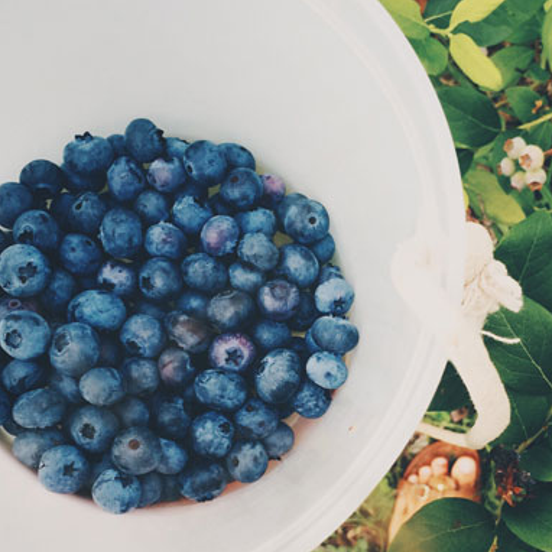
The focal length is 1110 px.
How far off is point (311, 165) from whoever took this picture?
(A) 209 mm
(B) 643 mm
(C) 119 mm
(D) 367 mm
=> (D) 367 mm
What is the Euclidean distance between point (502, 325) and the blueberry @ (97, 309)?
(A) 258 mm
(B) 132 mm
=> (B) 132 mm
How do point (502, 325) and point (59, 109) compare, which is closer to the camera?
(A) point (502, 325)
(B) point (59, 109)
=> (A) point (502, 325)
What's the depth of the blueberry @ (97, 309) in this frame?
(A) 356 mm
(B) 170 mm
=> (A) 356 mm
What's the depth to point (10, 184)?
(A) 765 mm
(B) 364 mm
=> (B) 364 mm
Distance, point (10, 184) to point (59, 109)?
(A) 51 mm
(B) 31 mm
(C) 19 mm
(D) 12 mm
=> (B) 31 mm
